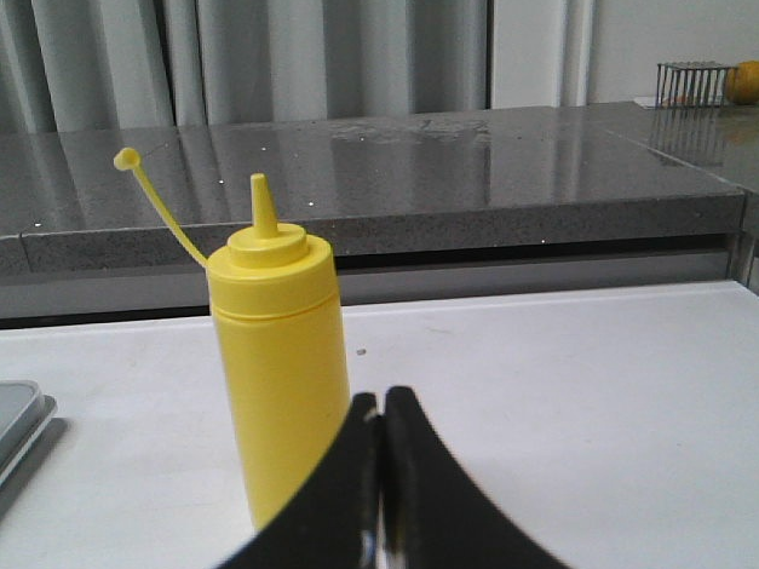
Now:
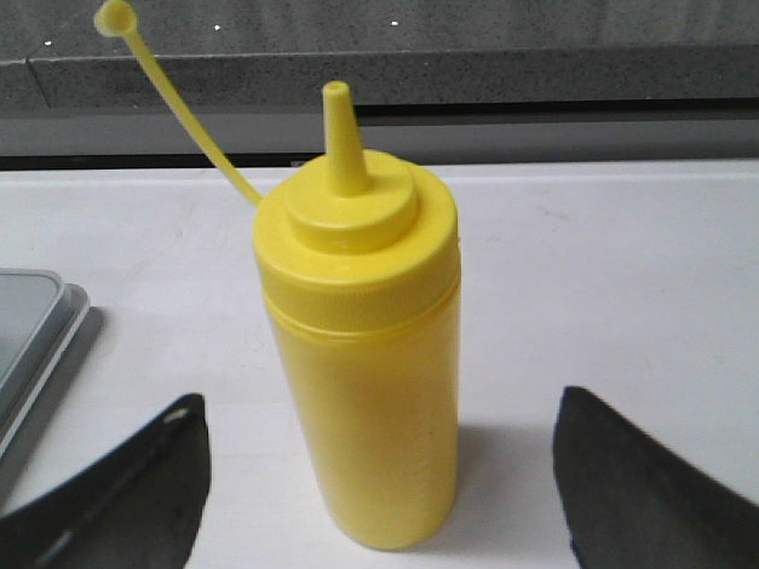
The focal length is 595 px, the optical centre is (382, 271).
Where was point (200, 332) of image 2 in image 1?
[150, 427]
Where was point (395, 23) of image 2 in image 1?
[311, 204]
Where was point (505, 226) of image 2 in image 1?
[401, 340]
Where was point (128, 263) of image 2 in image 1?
[89, 386]
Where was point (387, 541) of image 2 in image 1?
hidden
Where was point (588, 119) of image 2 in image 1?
[459, 265]
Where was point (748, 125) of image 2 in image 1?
[573, 263]
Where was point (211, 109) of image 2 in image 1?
[167, 268]
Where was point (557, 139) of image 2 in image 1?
[439, 281]
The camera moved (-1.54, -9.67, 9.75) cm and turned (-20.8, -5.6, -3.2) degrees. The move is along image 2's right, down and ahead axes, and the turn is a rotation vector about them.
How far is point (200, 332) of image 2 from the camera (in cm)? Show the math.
Match in image 1: (150, 427)
Lens distortion: small
Without the rotation = (150, 427) rotated by (20.8, 5.6, 3.2) degrees = (218, 195)
Parallax in y = 195 - 332 = -137 px
Pixels from centre = 195 - 271 = -76 px
Depth = (focal length × move down - pixels from centre × move ahead) / parallax = (595 × (-9.67) - (-76) × 9.75) / (-137) = (-5753.65 - (-741)) / (-137) = -5012.65 / (-137) = 36.6 cm
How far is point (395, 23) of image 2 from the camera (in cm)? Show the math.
Match in image 1: (311, 204)
Lens distortion: small
Without the rotation = (311, 204) rotated by (20.8, 5.6, 3.2) degrees = (376, -37)
Parallax in y = -37 - 23 = -60 px
Pixels from centre = -37 - 271 = -308 px
Depth = (focal length × move down - pixels from centre × move ahead) / parallax = (595 × (-9.67) - (-308) × 9.75) / (-60) = (-5753.65 - (-3003)) / (-60) = -2750.65 / (-60) = 45.8 cm
